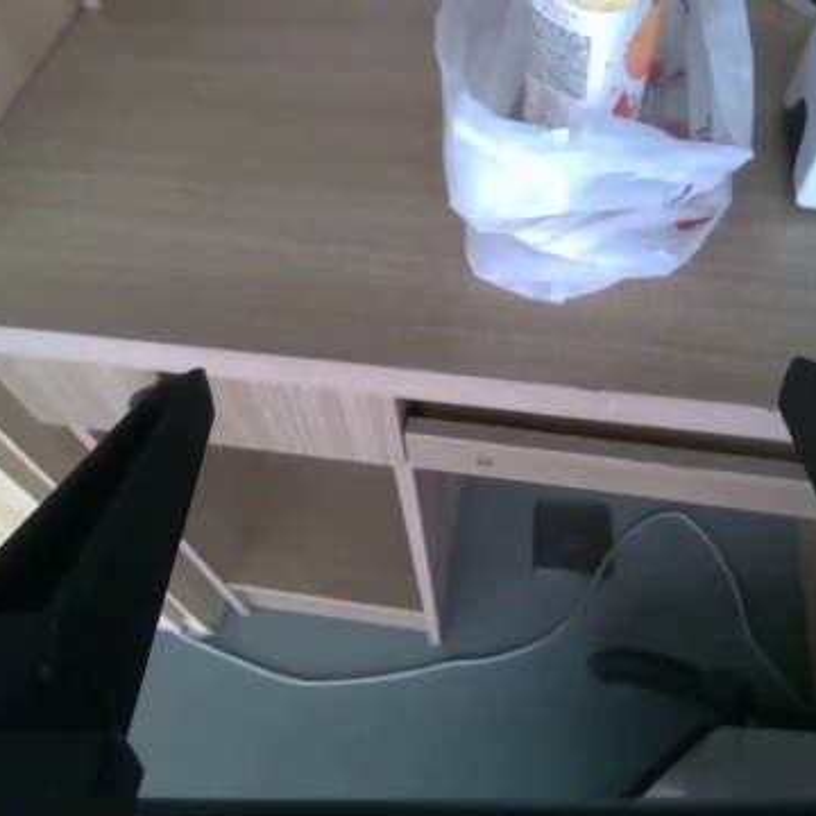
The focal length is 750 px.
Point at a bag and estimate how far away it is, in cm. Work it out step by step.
Location: (592, 157)
Endpoints: (445, 151), (751, 151)
Size in the image = 751 - 445 = 306 px
Real size: about 15.8 cm
Distance from the camera = focal length * real size / size in the image = 750 * 15.8 / 306 = 38.7 cm
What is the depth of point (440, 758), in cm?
93.8
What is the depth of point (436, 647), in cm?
101.0
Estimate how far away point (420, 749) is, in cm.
94.6
